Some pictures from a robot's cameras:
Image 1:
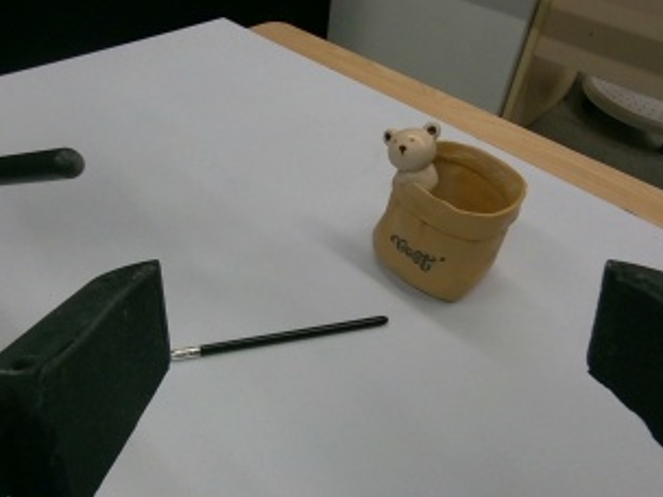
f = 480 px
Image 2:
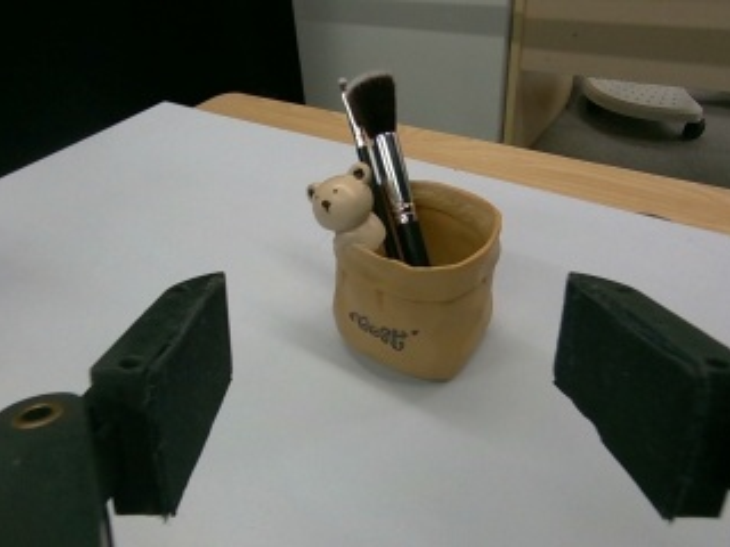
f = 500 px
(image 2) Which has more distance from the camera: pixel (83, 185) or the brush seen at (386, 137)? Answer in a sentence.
It would be pixel (83, 185).
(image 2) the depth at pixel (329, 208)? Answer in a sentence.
The depth is 212 mm.
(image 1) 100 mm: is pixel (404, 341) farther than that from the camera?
Yes.
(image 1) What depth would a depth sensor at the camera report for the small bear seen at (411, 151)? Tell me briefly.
263 mm or so.
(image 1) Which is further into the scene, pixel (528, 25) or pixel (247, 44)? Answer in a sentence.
Pixel (528, 25) sits farther back.
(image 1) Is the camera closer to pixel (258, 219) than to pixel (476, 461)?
No.
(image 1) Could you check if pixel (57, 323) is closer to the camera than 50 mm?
No.
